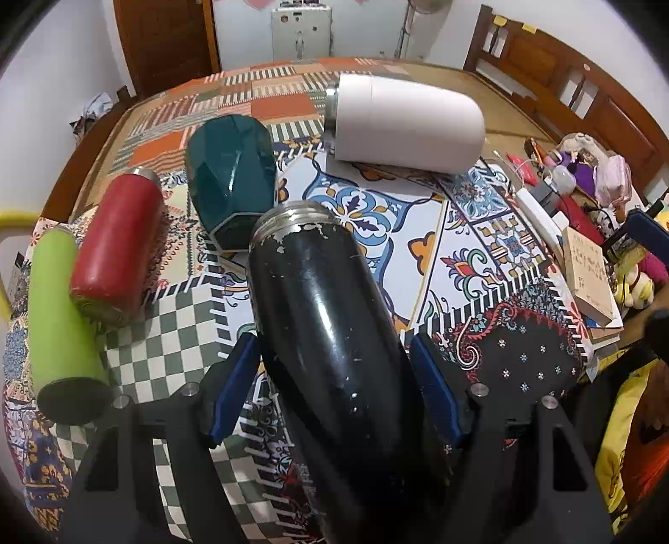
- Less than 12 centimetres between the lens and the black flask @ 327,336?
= Yep.
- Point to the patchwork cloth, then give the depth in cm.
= 526,362, 14 centimetres
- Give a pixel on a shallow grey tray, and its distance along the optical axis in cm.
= Not visible.
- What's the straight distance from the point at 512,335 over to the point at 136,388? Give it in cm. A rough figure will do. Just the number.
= 27
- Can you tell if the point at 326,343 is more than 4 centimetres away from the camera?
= Yep.
